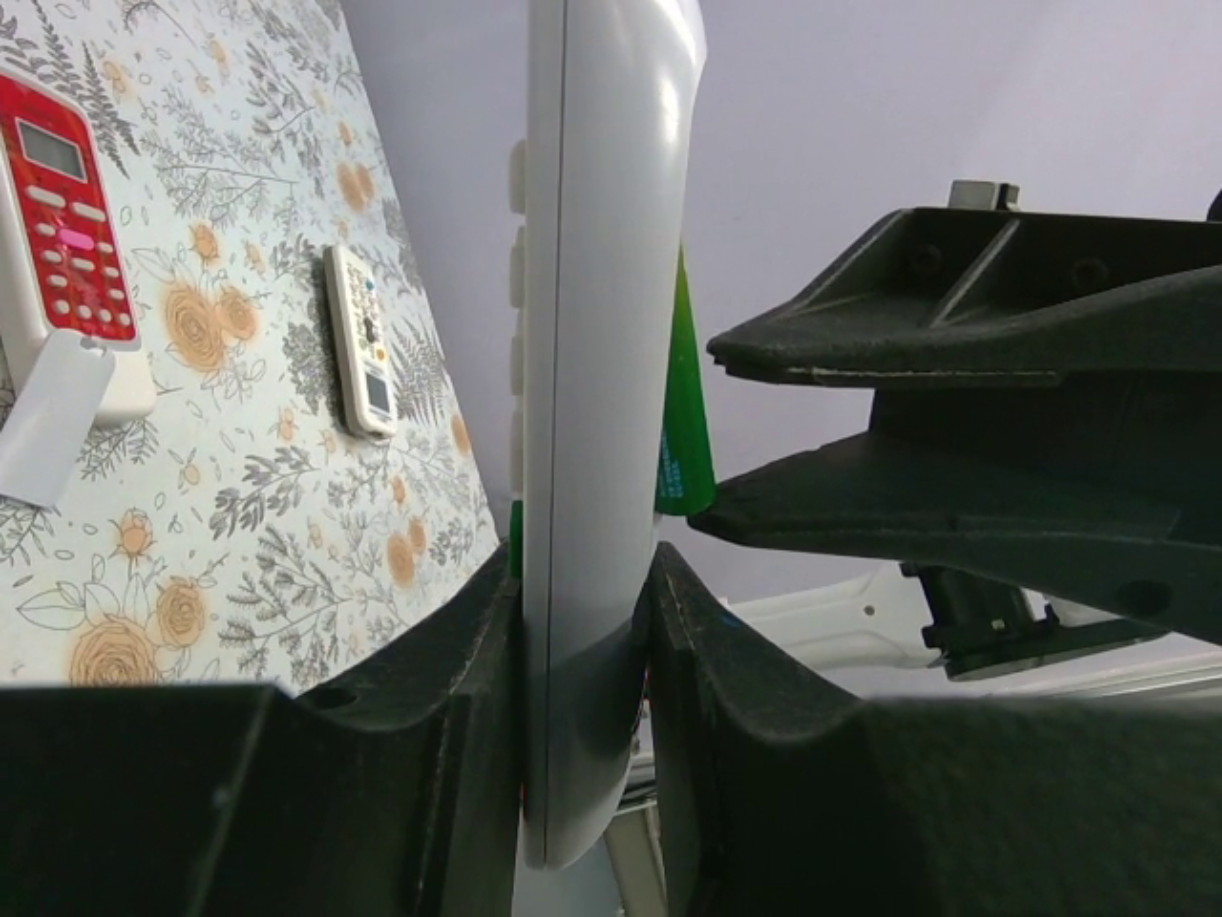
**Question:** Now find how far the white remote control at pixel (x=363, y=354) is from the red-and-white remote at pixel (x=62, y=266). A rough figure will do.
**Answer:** 0.23m

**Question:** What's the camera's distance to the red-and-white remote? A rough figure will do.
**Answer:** 0.27m

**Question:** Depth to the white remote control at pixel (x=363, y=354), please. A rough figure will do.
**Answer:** 0.50m

